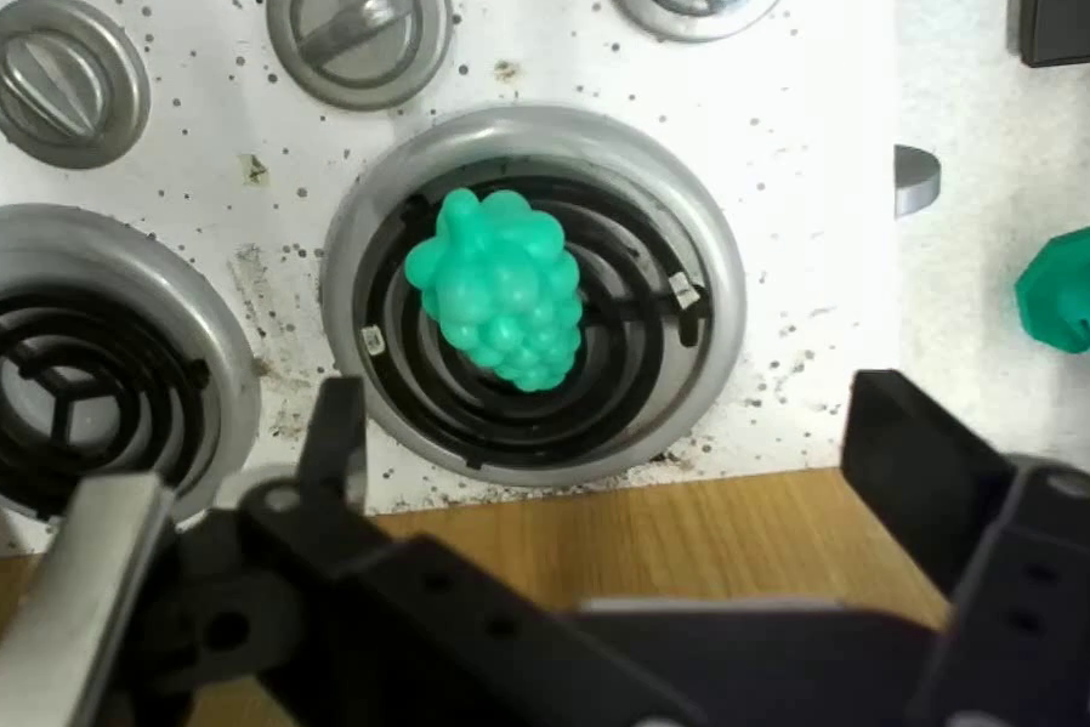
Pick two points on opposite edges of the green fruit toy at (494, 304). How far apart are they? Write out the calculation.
Actual size ≈ 4.4 cm
Opposite edges: (461, 354), (553, 216)
Size in pixels = sqrt((553 - 461)^2 + (354 - 216)^2) = 166 px
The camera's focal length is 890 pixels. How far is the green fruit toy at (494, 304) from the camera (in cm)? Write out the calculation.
Depth = focal length * actual size / size in pixels = 890 * 4.4 / 166 = 23.6 cm
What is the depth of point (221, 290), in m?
0.305
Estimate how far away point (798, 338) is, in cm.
28.6
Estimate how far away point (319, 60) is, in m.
0.257
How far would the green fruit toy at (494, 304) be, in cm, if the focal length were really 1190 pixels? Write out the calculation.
Depth = focal length * actual size / size in pixels = 1190 * 4.4 / 166 = 31.5 cm
